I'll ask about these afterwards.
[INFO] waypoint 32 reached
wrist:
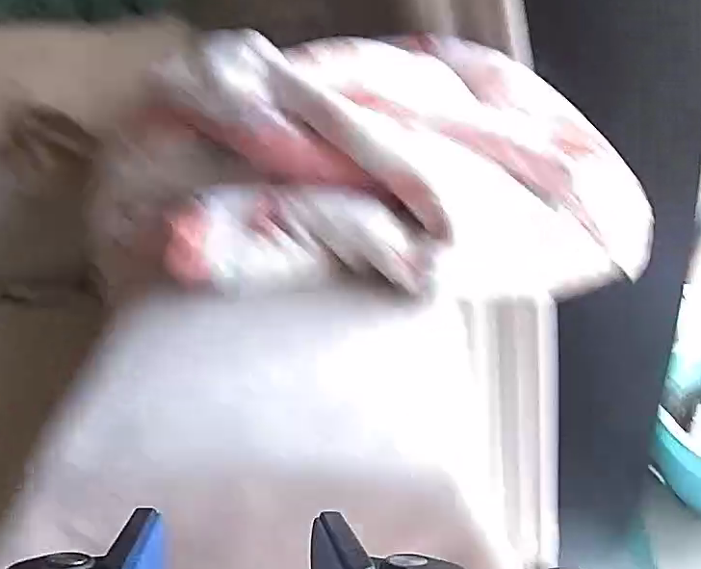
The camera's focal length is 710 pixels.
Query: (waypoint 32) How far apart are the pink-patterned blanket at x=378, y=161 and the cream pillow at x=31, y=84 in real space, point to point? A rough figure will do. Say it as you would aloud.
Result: Fifty-five centimetres.
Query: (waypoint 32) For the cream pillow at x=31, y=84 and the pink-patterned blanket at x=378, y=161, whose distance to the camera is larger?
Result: The cream pillow.
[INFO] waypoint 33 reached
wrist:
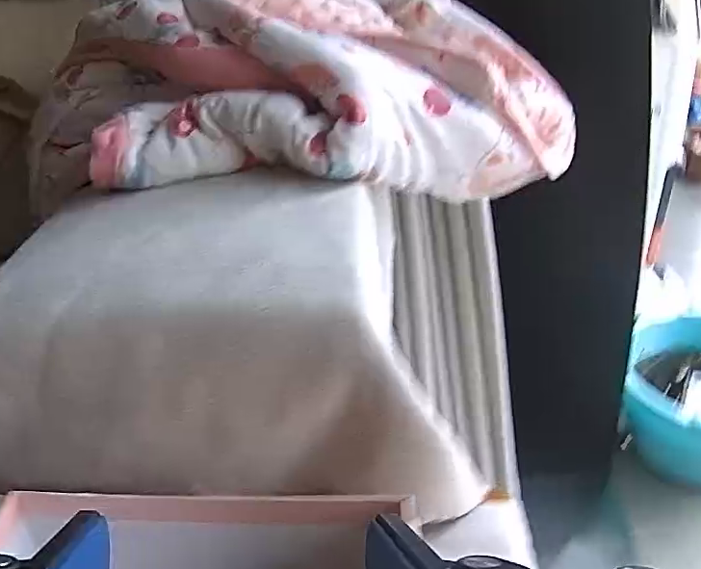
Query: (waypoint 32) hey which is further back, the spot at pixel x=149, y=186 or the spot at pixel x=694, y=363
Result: The spot at pixel x=694, y=363.
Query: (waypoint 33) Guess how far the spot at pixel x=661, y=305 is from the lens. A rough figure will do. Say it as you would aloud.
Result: One hundred forty-eight centimetres.
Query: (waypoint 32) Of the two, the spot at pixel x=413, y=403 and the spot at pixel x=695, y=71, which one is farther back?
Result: The spot at pixel x=695, y=71.
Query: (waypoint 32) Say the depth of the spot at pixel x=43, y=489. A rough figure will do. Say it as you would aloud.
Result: Thirty-eight centimetres.
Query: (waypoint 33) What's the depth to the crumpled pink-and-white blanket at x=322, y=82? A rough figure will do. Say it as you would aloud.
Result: Forty-seven centimetres.
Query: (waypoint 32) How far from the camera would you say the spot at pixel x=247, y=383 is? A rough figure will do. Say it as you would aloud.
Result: Forty-three centimetres.
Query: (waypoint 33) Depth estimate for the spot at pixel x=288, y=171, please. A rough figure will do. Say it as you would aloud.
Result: Fifty centimetres.
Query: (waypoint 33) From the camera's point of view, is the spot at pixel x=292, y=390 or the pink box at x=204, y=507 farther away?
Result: The spot at pixel x=292, y=390.
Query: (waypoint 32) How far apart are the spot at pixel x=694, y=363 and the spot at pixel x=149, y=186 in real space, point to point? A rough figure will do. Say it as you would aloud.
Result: One hundred thirteen centimetres.
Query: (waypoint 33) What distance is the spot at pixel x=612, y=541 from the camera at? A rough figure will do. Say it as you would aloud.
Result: One hundred six centimetres.
